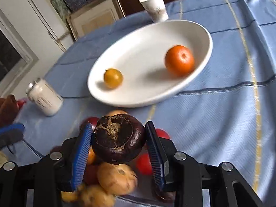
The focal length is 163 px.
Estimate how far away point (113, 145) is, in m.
0.113
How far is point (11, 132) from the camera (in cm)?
16.5
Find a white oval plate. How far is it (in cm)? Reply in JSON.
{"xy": [139, 53], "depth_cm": 37.6}
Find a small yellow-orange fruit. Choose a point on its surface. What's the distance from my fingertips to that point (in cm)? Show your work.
Where the fingertips would meet: at (120, 129), depth ≈ 12.9 cm
Small yellow-orange fruit: at (112, 78), depth ≈ 29.9 cm
Forward = object depth - fingertip depth = 29.9 - 12.9 = 17.0 cm
Right of the fingertips ≈ -1.2 cm
Down from the fingertips ≈ -4.9 cm
Straight-line distance = √(forward² + right² + down²) = √(17.0² + (-1.2)² + (-4.9)²) = 17.7 cm
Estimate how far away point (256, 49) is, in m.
0.195
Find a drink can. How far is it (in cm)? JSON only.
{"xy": [44, 97], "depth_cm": 35.6}
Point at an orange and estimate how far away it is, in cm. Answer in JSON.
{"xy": [179, 60], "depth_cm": 22.4}
